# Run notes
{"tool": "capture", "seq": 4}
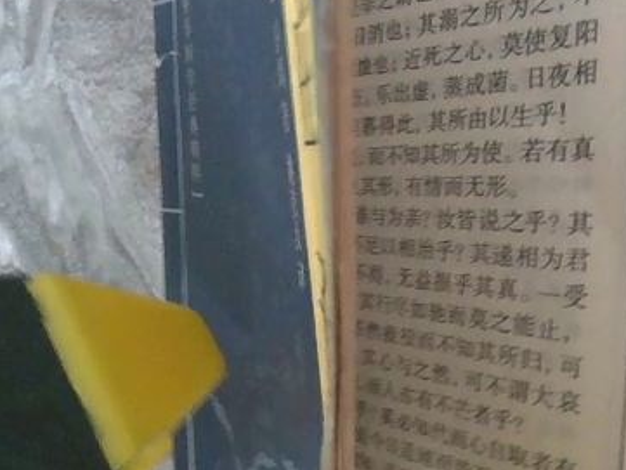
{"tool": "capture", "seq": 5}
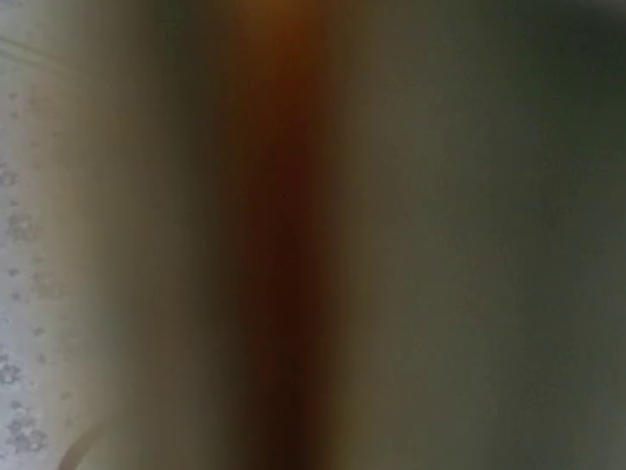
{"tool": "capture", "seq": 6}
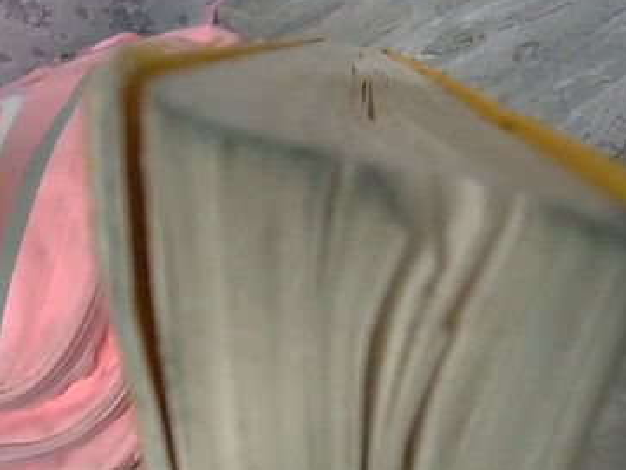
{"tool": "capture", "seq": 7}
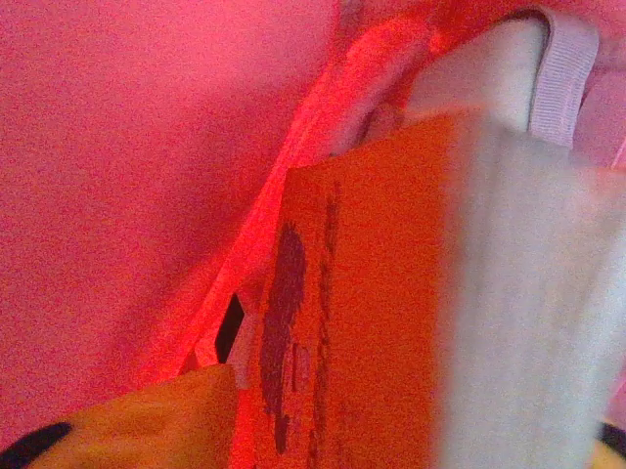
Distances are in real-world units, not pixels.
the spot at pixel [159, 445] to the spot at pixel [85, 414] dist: 2.0 cm
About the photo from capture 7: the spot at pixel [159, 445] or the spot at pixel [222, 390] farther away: the spot at pixel [222, 390]
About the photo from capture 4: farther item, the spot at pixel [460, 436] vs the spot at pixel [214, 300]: the spot at pixel [214, 300]
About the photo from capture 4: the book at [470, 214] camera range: 10.8 cm
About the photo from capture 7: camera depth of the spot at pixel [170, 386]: 7.9 cm
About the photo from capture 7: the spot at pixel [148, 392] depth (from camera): 7.6 cm
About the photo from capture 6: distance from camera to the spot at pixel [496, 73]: 37.0 cm
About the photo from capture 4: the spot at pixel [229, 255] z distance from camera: 15.3 cm
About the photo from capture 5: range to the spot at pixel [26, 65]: 97.5 cm
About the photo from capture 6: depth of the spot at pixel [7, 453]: 34.1 cm
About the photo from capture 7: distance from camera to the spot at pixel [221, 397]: 8.4 cm
